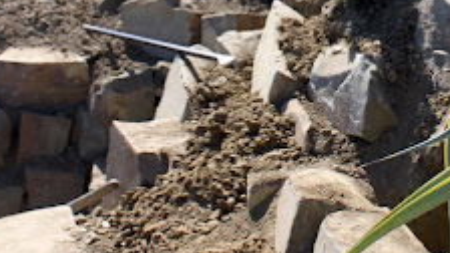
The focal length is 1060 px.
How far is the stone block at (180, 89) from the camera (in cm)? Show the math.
Edge pixels: (189, 58), (170, 122)
Real span ≈ 32.5 cm
Span in pixels = √((189 - 170)² + (122 - 58)²) = 67 px
Depth = focal length · real span / span in pixels = 1060 · 32.5 / 67 = 514.2 cm
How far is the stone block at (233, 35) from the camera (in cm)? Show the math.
Edge pixels: (200, 27), (264, 27)
Real span ≈ 34.6 cm
Span in pixels = 264 - 200 = 64 px
Depth = focal length · real span / span in pixels = 1060 · 34.6 / 64 = 573.1 cm
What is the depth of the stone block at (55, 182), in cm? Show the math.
Edge pixels: (24, 184), (86, 184)
Real span ≈ 33.5 cm
Span in pixels = 86 - 24 = 62 px
Depth = focal length · real span / span in pixels = 1060 · 33.5 / 62 = 572.7 cm
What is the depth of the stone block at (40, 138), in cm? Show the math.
Edge pixels: (17, 138), (70, 138)
Real span ≈ 29.3 cm
Span in pixels = 70 - 17 = 53 px
Depth = focal length · real span / span in pixels = 1060 · 29.3 / 53 = 586.0 cm
